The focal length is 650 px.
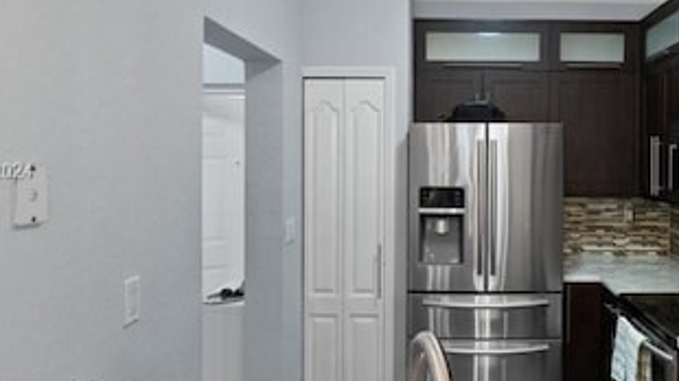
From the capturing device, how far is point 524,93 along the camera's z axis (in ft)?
12.6

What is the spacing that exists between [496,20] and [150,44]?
259 centimetres

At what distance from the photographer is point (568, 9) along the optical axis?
13.0ft

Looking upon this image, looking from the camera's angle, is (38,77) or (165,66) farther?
(165,66)

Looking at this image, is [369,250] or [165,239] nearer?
[165,239]

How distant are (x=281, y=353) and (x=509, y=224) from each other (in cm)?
131

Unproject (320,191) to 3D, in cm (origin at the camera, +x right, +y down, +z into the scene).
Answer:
(-8, 0, 358)

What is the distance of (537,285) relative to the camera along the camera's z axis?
330 cm

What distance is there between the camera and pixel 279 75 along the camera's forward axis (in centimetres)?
323

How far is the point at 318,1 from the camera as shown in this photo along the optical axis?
11.6ft

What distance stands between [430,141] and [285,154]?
74cm

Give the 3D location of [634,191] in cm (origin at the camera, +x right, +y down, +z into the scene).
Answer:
(179, 1, 374)

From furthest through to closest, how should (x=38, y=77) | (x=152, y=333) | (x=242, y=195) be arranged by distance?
1. (x=242, y=195)
2. (x=152, y=333)
3. (x=38, y=77)

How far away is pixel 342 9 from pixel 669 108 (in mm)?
1858

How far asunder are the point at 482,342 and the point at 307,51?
1.79 metres

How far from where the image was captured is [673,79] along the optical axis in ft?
10.7

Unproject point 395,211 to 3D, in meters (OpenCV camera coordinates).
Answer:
(0.31, 0.11, 3.51)

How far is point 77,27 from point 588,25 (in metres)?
3.18

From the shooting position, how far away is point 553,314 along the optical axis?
3.29 m

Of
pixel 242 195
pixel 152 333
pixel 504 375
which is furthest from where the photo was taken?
pixel 242 195

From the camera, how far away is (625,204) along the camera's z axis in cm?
400

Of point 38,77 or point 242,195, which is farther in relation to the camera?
point 242,195

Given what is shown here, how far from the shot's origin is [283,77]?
3243 millimetres
